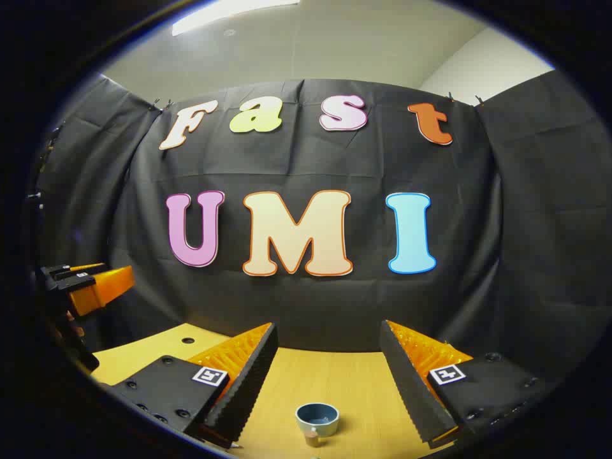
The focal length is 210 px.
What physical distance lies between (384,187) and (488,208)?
19.83 inches

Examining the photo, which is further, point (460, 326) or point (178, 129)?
point (178, 129)

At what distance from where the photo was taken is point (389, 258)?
0.616 m

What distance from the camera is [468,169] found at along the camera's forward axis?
64.5cm

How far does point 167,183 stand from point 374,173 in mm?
793

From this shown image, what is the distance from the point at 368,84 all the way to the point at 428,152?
542 millimetres

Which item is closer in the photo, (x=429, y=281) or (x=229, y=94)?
(x=429, y=281)

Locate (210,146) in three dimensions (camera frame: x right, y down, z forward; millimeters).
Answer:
(-388, -366, 683)

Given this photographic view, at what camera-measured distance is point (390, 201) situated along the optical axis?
64.8 centimetres

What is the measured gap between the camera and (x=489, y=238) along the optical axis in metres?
0.583

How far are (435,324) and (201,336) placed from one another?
0.920 metres

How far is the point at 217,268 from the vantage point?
65.0 centimetres

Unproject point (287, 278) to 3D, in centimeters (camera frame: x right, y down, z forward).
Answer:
(-6.2, 17.5, 63.3)

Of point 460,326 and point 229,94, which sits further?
point 229,94

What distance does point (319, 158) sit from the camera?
27.43 inches

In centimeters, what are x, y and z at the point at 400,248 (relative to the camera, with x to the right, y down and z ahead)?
(30.6, 7.2, 61.5)

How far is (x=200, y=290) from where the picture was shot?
651 millimetres

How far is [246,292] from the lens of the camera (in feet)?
2.109

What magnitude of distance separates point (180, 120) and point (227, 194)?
590 millimetres

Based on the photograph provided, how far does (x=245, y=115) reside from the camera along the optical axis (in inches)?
28.13

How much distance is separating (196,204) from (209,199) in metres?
0.059
